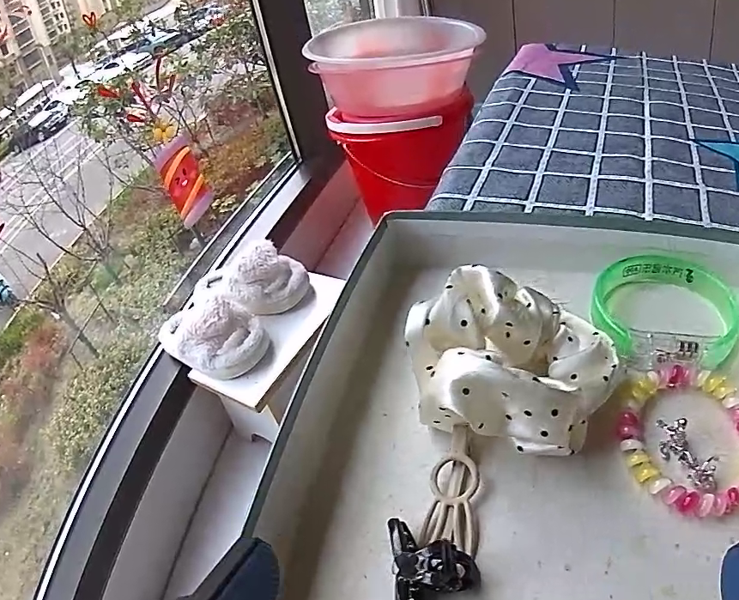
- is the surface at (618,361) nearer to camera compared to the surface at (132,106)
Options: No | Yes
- Yes
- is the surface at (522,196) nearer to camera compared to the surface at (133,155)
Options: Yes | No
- Yes
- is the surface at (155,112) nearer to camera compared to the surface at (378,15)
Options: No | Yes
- Yes
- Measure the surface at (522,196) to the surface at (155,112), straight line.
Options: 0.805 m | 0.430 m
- 0.805 m
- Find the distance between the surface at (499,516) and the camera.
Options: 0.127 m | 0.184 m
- 0.184 m
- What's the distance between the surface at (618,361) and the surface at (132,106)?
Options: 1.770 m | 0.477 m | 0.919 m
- 0.919 m
